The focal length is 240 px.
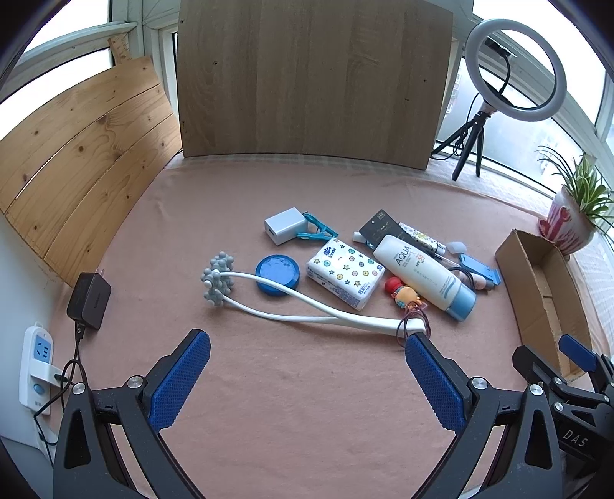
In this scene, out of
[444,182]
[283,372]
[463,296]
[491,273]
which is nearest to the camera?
[283,372]

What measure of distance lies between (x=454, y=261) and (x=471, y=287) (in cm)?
5.6

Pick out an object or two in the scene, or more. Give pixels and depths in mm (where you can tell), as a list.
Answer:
- black adapter (89, 296)
- wooden board (311, 77): 342 mm
- white massager (307, 307)
- power strip (37, 369)
- white charger (283, 230): 290 mm

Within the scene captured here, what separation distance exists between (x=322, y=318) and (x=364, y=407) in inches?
3.97

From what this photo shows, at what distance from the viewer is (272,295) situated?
0.839 ft

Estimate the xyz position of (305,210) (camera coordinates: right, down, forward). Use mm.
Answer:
(-4, -77, 345)

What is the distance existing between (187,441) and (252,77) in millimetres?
551

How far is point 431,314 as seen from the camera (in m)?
0.25

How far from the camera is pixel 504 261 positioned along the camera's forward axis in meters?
0.29

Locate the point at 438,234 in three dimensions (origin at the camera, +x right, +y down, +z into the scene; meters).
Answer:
(0.210, -0.044, 0.336)

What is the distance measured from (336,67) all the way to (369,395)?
0.51 meters

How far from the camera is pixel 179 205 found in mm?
341

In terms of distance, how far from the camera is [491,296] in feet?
0.89

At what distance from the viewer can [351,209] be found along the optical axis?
0.35m

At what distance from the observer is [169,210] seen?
1.091ft

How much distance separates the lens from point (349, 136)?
42.7cm

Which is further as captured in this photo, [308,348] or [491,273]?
[491,273]

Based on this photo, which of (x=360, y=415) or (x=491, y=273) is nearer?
(x=360, y=415)
